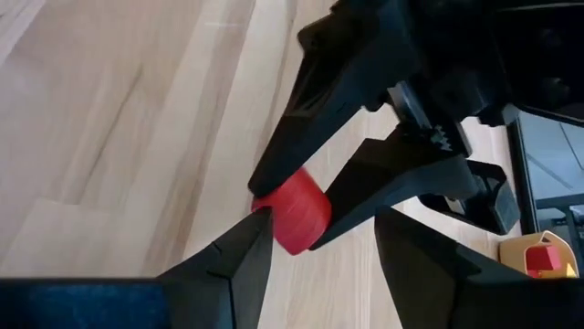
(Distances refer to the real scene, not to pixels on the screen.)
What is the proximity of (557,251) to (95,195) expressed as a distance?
0.593m

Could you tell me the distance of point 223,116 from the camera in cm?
25.8

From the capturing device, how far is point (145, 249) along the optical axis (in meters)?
0.200

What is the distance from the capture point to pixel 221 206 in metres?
0.236

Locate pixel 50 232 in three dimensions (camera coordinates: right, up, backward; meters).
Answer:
(-0.145, -0.040, -0.176)

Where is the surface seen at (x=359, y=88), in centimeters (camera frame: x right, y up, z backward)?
(2.5, 2.9, -11.1)

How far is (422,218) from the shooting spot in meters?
0.369

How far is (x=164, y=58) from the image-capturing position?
0.796ft

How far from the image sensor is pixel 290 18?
33.5cm

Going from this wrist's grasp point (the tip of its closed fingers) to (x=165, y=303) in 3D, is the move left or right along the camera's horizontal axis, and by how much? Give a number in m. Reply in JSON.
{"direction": "left", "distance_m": 0.027}

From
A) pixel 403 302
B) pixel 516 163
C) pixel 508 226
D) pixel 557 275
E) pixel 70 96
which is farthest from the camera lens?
pixel 516 163

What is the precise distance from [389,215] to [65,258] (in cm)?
19.0

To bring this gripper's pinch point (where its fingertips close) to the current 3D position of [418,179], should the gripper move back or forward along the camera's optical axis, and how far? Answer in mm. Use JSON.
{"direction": "forward", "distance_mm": 22}

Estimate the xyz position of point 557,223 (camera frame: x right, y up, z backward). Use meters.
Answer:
(2.124, -0.464, -2.371)

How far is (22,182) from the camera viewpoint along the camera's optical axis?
17.5cm

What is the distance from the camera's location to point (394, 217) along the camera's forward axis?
0.094 meters

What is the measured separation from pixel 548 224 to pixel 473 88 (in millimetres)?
3094

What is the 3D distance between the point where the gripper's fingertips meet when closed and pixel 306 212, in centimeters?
1.1

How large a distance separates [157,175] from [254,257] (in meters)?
0.165

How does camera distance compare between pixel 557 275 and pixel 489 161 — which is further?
pixel 489 161

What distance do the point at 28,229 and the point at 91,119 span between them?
0.078 metres

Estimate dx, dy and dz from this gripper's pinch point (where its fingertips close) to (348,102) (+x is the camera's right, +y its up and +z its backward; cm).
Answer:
(1.0, 4.2, -0.2)

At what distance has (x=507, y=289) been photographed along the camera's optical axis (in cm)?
4.7

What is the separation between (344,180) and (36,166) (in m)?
0.186

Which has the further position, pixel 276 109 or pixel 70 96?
pixel 276 109

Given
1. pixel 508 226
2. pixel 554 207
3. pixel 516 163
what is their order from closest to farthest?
pixel 508 226 < pixel 516 163 < pixel 554 207
